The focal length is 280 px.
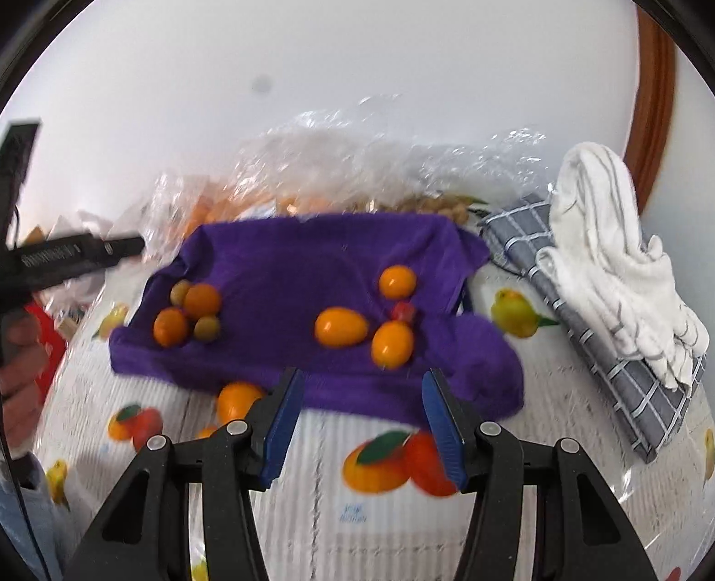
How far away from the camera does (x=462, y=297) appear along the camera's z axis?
232 mm

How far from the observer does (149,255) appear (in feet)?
1.091

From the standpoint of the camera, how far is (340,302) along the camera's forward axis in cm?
26.3

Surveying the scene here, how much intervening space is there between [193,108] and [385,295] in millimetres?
404

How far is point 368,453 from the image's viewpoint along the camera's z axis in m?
0.168

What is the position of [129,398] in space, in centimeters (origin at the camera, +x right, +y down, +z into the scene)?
(-23.3, 10.6, 20.0)

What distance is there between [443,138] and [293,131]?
20.8 cm

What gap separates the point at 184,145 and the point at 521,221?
0.508 meters

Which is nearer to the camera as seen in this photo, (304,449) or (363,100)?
(304,449)

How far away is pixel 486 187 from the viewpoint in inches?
11.60

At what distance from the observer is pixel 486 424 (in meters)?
0.073

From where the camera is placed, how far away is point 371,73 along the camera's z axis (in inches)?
11.36

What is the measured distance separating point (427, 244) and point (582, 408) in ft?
0.742

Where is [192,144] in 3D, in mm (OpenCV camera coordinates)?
(-269, -240, 356)

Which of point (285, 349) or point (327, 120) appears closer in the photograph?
point (285, 349)

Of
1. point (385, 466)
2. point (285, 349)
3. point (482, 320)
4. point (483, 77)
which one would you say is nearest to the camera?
point (385, 466)

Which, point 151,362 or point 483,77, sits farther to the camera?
point 483,77

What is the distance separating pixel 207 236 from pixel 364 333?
0.864 feet

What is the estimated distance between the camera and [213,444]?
2.48 inches

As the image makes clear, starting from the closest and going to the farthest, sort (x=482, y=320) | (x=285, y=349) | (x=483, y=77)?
1. (x=482, y=320)
2. (x=285, y=349)
3. (x=483, y=77)

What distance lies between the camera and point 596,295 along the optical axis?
0.186 metres

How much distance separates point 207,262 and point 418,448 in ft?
1.047

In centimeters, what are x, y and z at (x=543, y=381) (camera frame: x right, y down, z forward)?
(15.3, 7.3, 18.7)
